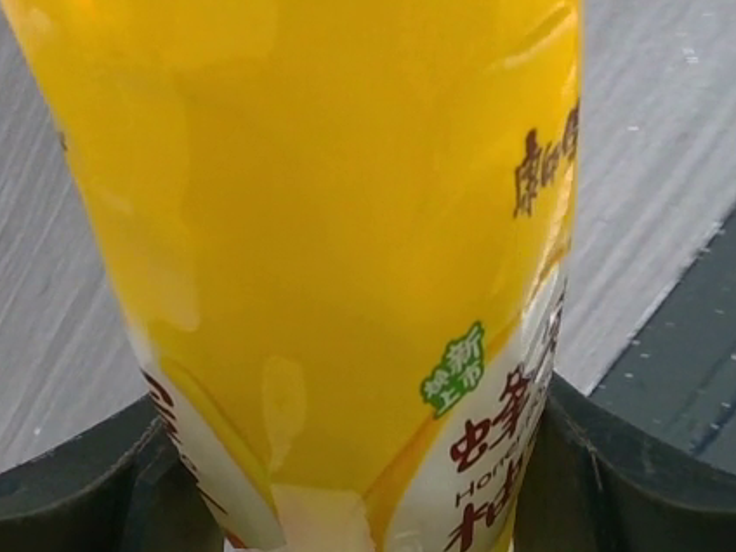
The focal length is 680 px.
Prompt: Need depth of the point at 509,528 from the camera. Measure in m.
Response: approximately 0.119 meters

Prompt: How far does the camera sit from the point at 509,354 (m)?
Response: approximately 0.086 meters

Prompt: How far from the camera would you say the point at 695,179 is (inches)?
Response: approximately 11.6 inches

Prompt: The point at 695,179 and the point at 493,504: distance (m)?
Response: approximately 0.241 meters

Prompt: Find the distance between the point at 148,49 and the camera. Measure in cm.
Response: approximately 6.1 centimeters

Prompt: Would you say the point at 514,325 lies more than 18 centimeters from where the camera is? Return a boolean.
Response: false

